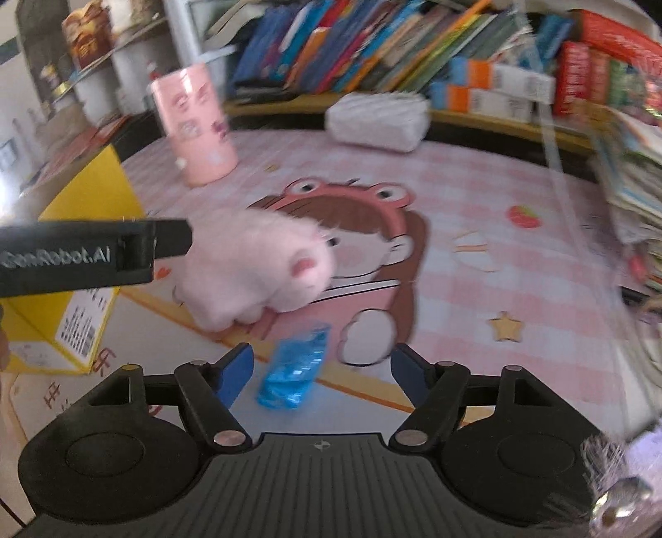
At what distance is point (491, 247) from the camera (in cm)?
22.8

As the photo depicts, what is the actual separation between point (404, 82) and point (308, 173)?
239 mm

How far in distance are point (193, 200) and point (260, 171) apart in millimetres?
94

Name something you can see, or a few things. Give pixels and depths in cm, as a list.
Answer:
- blue packet (296, 372): 15.3 cm

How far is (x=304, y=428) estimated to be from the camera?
0.519ft

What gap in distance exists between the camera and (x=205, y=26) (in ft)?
1.395

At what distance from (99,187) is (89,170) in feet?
0.071

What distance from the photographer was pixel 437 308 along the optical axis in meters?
0.199

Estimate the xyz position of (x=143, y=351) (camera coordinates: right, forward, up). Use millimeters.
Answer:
(-139, 209, -60)

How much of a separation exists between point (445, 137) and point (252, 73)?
1.289 ft

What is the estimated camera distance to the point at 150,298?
24.9cm

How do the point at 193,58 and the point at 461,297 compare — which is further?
the point at 193,58

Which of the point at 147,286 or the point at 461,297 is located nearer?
the point at 461,297

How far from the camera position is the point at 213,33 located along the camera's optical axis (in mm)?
434

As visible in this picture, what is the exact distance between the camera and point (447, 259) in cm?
22.7

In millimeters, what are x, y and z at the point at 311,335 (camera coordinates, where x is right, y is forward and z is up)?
(-5, 171, -34)

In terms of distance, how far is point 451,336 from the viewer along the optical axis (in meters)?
0.182

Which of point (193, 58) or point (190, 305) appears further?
point (193, 58)
